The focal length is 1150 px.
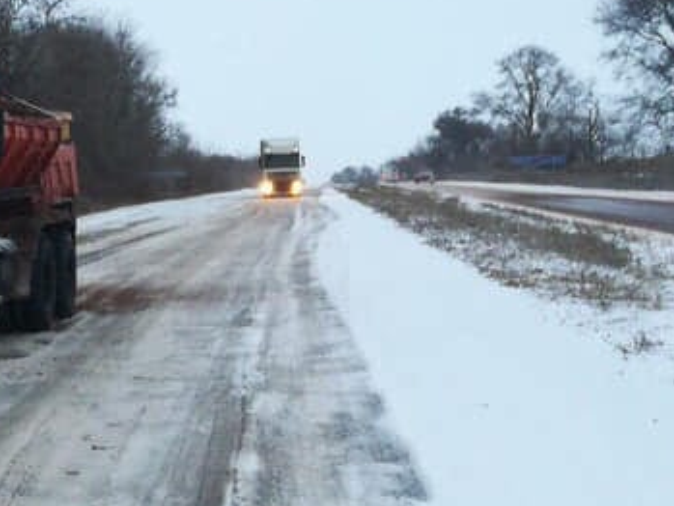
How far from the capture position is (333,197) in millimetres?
67482

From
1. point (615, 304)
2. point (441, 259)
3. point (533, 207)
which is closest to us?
point (615, 304)

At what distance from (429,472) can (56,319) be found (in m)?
7.62

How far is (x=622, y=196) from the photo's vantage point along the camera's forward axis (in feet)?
189

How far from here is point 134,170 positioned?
223 ft

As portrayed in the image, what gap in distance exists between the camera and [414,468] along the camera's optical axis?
21.3 ft

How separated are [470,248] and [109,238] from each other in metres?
10.8

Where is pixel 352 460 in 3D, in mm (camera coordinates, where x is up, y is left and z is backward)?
(-1190, -80, -6682)

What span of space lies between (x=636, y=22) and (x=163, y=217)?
46350mm

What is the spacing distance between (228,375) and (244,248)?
628 inches

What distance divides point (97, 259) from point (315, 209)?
25.3 metres

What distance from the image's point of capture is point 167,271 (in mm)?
19669

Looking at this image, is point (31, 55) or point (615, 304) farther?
point (31, 55)

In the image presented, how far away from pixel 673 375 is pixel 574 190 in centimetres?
6359

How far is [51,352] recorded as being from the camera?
1069 centimetres

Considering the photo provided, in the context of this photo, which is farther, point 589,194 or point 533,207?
point 589,194

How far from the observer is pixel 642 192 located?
6380 cm

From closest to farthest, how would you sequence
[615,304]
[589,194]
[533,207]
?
[615,304], [533,207], [589,194]

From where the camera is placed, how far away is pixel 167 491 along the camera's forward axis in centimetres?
591

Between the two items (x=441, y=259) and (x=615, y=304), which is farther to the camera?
(x=441, y=259)

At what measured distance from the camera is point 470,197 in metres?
57.9

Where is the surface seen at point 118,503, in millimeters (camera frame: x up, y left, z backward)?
(-1264, 1089, -5671)

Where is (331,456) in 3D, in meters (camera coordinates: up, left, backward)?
(-1.19, 0.04, -6.77)
